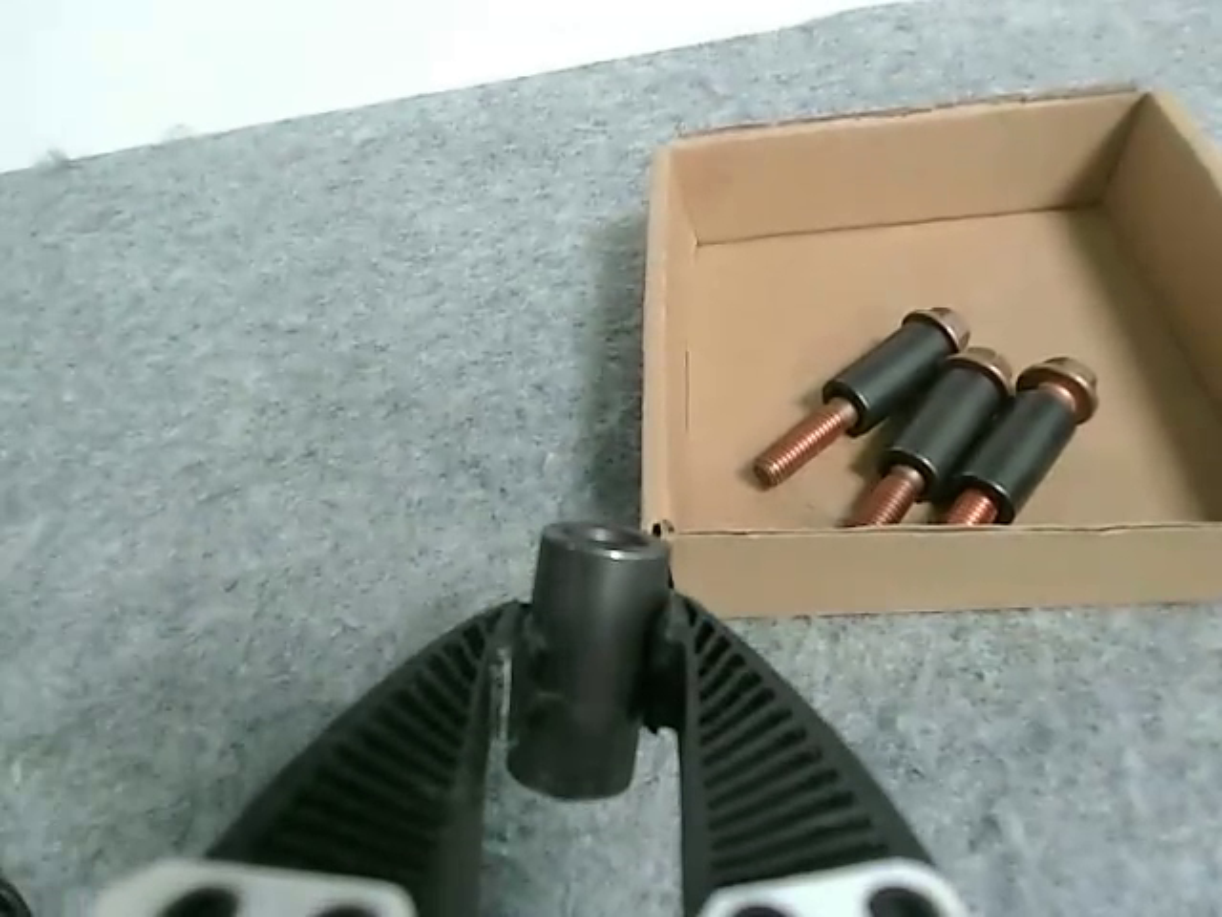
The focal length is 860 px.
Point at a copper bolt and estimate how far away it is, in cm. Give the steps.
Pixel: (825, 425)
Endpoints: (758, 476), (851, 405)
Span in the image = sqrt((851 - 758)^2 + (476 - 405)^2) = 117 px
Physical span ≈ 3.2 cm
Distance from the camera = focal length * physical span / span in the image = 860 * 3.2 / 117 = 23.5 cm
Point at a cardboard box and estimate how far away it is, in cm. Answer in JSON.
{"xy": [1054, 218], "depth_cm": 28.7}
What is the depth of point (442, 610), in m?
0.22
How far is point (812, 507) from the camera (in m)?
0.23
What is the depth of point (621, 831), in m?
0.18
